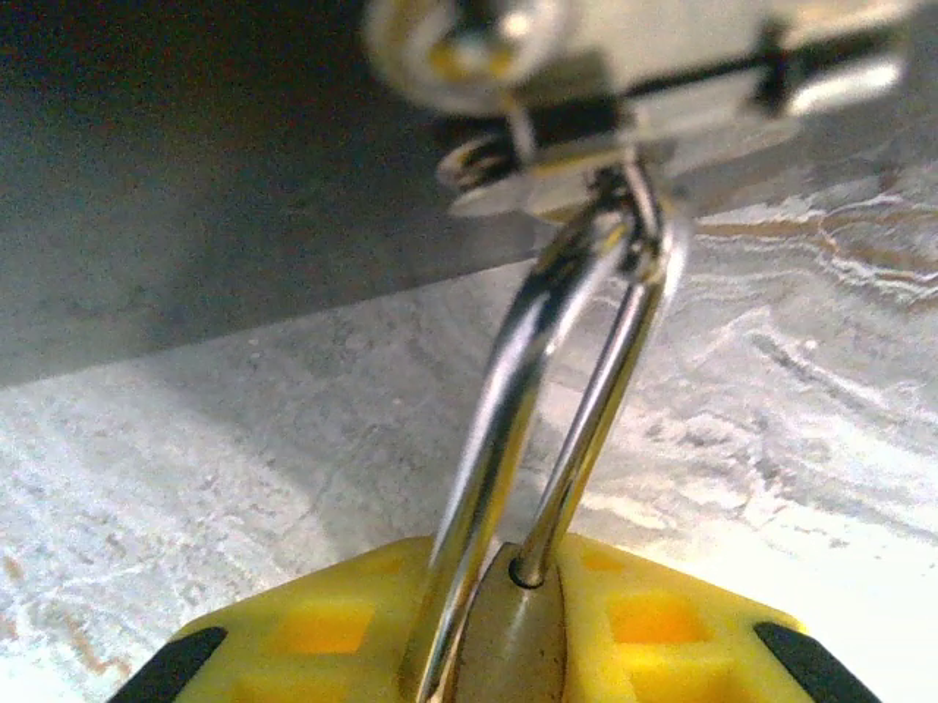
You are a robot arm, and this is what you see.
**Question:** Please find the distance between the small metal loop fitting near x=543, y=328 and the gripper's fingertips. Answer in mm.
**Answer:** 55 mm

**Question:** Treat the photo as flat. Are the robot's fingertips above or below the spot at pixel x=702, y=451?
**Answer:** below

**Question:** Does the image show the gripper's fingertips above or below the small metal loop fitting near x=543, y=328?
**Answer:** below

